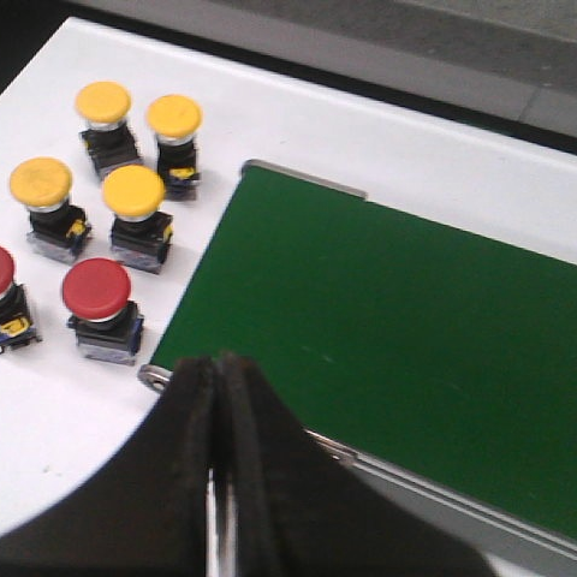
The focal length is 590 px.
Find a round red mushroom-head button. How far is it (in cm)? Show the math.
Location: (96, 287)
Endpoints: (63, 289), (130, 289)
Apparent span = 130 - 63 = 67 px
Actual span ≈ 3.6 cm
Distance = focal length * actual span / apparent span = 590 * 3.6 / 67 = 31.7 cm
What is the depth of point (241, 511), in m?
0.075
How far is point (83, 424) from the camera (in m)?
0.354
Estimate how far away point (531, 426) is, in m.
0.288
